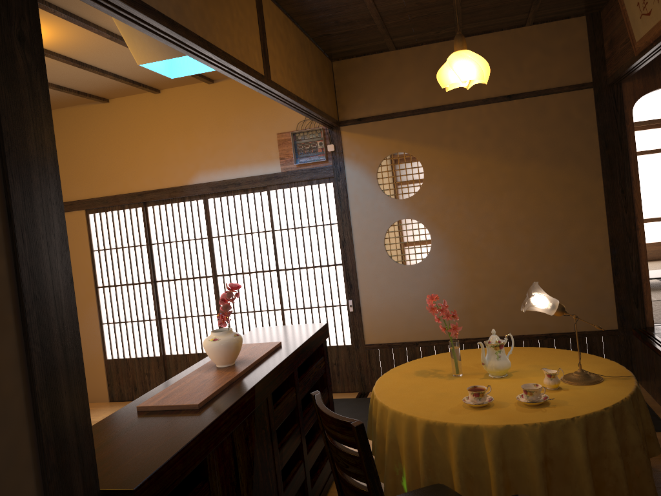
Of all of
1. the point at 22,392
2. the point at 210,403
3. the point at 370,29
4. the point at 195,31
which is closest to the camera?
the point at 22,392

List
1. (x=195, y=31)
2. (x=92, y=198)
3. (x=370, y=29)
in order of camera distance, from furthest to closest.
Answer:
(x=92, y=198), (x=370, y=29), (x=195, y=31)

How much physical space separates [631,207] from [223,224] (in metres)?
3.61

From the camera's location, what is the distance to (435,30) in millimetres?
4640

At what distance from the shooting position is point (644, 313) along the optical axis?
4.69m

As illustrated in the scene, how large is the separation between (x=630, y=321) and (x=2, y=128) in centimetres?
477

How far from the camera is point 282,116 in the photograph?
532cm

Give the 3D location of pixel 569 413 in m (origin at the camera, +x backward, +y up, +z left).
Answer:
(-2.43, -0.77, -1.01)

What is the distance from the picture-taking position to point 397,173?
52.6 feet

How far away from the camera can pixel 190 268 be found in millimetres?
7937

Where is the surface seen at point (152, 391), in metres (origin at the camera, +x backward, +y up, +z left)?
(-2.50, -0.70, 0.78)

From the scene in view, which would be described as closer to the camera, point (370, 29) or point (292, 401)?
point (292, 401)

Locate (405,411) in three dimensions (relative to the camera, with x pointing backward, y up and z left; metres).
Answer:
(-2.69, -0.84, -0.35)

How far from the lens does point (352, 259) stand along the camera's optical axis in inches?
206

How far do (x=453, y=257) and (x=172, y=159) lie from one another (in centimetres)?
285

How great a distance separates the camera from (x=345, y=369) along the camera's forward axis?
5325mm

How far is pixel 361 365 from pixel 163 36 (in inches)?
145

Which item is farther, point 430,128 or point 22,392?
point 430,128

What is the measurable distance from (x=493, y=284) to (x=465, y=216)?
0.63 meters

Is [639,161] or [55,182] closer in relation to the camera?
[55,182]

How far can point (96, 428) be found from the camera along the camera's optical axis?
82.3 inches

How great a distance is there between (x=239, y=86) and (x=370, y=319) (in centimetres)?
250

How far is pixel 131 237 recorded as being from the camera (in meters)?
8.23
